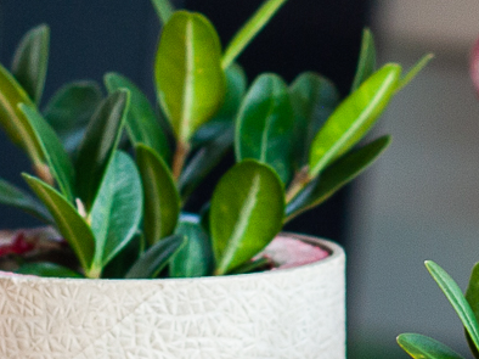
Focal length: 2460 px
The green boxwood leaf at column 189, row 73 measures 0.011 m across.
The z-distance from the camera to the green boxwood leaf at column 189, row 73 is 0.387 m.
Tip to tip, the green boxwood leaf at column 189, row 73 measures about 0.021 m.
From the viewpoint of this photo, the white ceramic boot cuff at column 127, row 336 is 0.364 m away.
